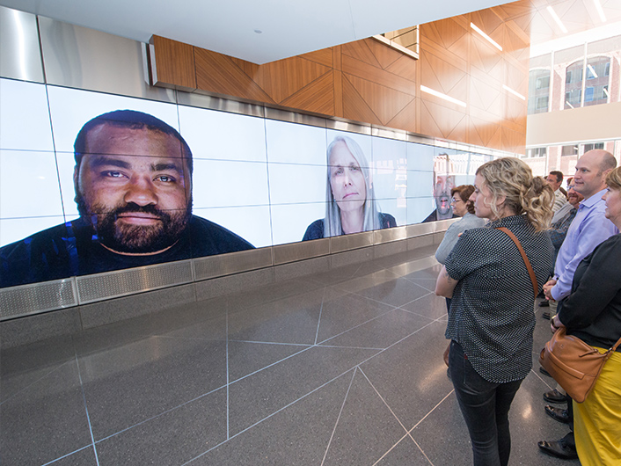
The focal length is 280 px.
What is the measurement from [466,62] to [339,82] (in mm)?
6094

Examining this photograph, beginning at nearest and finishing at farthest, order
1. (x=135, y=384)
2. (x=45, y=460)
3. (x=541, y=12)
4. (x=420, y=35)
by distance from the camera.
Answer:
(x=45, y=460) → (x=135, y=384) → (x=420, y=35) → (x=541, y=12)

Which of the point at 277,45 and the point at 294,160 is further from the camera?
the point at 294,160

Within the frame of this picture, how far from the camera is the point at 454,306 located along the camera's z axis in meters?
1.31

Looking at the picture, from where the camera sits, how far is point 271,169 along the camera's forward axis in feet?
17.6

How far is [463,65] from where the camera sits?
8.98 m

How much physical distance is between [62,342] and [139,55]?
3.84 m

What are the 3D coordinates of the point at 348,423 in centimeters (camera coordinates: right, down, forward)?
(28, 138, 202)

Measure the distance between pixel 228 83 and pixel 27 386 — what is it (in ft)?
14.4

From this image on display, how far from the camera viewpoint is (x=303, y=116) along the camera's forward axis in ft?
18.7

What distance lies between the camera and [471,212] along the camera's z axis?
101 inches

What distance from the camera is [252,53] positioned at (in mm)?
4277

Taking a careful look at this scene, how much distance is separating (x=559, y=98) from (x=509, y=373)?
17.9 metres

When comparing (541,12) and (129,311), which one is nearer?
(129,311)

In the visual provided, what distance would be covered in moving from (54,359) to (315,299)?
10.5 ft

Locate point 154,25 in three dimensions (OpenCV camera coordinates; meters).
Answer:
(-1.94, -2.57, 3.47)

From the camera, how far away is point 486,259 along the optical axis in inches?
43.9

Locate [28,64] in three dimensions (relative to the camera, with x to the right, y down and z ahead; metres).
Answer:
(-3.25, -1.94, 3.21)

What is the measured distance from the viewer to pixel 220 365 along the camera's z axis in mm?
2797

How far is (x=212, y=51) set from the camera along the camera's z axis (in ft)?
13.8

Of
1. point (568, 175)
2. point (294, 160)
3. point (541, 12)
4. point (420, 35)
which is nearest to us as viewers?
point (294, 160)

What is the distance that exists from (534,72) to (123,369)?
65.8 feet

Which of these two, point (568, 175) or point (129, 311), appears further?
point (568, 175)
